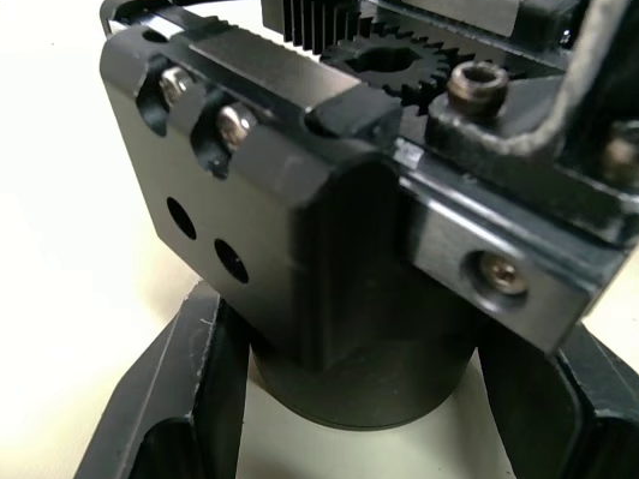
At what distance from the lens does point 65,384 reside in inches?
3.59

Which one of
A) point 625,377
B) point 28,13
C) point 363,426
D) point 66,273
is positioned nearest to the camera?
point 625,377

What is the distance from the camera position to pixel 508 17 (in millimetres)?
62

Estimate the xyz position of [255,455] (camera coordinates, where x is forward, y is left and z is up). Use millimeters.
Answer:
(83, 11, -39)

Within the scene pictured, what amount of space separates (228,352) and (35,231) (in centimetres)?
8.0

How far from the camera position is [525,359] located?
0.07 meters

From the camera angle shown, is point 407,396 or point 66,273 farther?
point 66,273

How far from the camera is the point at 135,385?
6.0 cm

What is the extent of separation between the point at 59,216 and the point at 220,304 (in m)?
0.07

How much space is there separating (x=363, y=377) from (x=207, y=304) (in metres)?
0.03

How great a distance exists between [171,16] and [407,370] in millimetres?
60

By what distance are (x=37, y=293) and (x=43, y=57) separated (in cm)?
12.1

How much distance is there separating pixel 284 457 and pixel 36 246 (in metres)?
0.08

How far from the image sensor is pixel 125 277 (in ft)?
0.36

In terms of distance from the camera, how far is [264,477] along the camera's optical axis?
3.19 inches

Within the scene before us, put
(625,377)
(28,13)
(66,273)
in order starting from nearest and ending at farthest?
(625,377) → (66,273) → (28,13)

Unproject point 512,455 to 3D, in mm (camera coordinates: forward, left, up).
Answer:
(71, -29, -33)

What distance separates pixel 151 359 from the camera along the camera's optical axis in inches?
2.49

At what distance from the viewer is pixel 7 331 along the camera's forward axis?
0.325 ft

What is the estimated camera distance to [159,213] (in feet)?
0.20

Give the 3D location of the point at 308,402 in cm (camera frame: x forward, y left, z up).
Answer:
(7.7, 0.2, -2.7)

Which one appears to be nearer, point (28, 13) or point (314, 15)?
point (314, 15)

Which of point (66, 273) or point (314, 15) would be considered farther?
point (66, 273)
